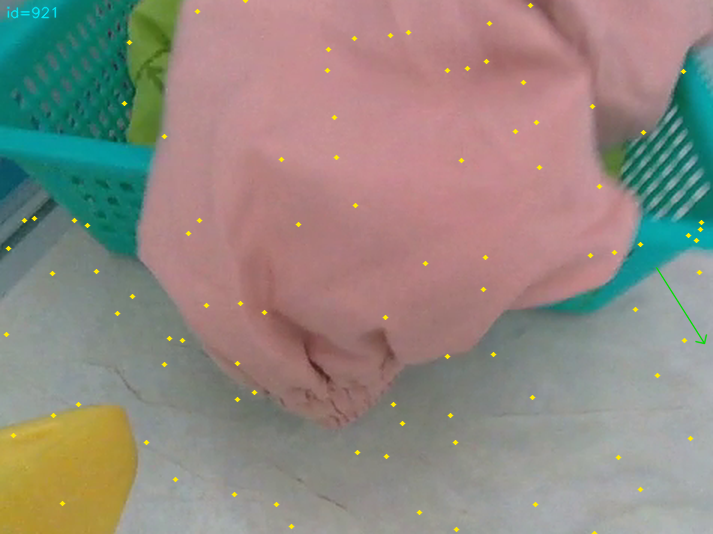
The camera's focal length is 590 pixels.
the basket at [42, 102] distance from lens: 271 millimeters
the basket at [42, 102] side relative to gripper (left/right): left
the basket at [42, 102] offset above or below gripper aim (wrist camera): 1 millimeter up
